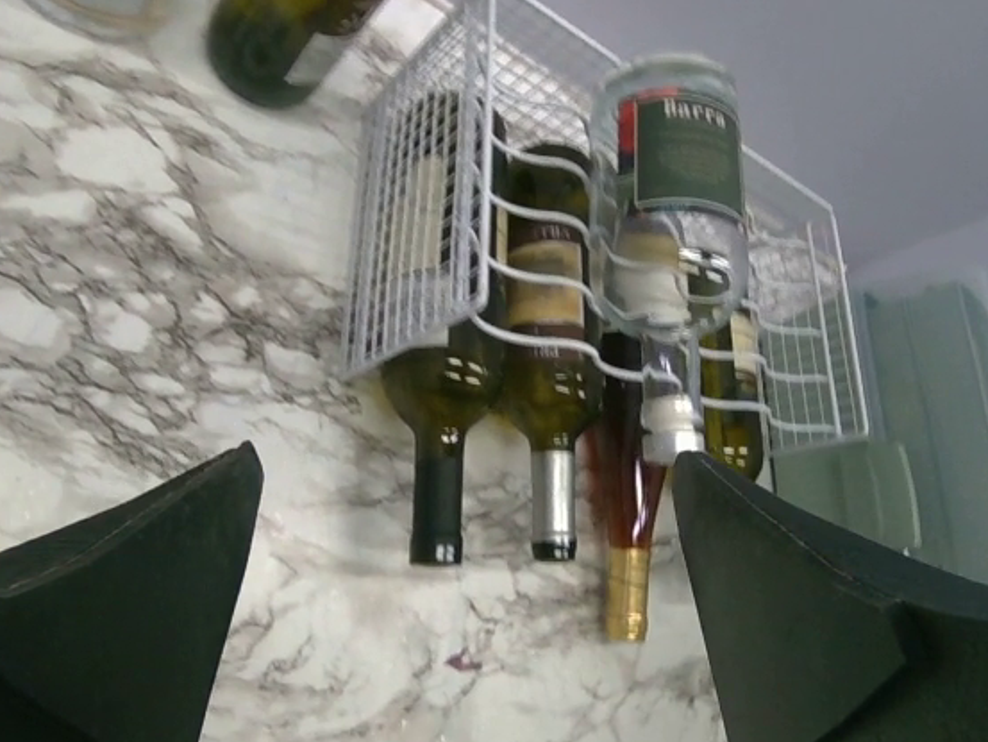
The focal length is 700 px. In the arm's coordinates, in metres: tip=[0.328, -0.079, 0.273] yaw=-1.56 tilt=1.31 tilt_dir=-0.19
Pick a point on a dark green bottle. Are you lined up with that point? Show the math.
Dark green bottle: at (442, 385)
Spot straight below the gripper: (155, 568)
Error right in the picture ≈ 0.118 m
Error up in the picture ≈ 0.102 m
Picture right, in the arm's axes = (cos(yaw), sin(yaw)) = (cos(-1.56), sin(-1.56)) = (0.011, -1.000)
Picture up, in the arm's axes = (-sin(yaw), cos(yaw)) = (1.000, 0.011)
Move = error right · picture right + error up · picture up = 0.118 · (0.011, -1.000) + 0.102 · (1.000, 0.011) = (0.103, -0.117) m
New position = tip + move = (0.328, -0.079) + (0.103, -0.117) = (0.431, -0.196) m
Length of the move = √(0.103² + (-0.117)²) = 0.156 m
Lined up (within 0.02 m)? 0.156 ≥ 0.02, so no
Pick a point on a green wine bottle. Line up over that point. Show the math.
Green wine bottle: at (552, 385)
Spot straight below the gripper: (155, 568)
Error right in the picture ≈ 0.203 m
Error up in the picture ≈ 0.122 m
Picture right, in the arm's axes = (cos(yaw), sin(yaw)) = (cos(-1.56), sin(-1.56)) = (0.011, -1.000)
Picture up, in the arm's axes = (-sin(yaw), cos(yaw)) = (1.000, 0.011)
Move = error right · picture right + error up · picture up = 0.203 · (0.011, -1.000) + 0.122 · (1.000, 0.011) = (0.124, -0.202) m
New position = tip + move = (0.328, -0.079) + (0.124, -0.202) = (0.452, -0.281) m
Length of the move = √(0.124² + (-0.202)²) = 0.237 m
Lined up before moving (within 0.02 m)? 0.237 ≥ 0.02, so no
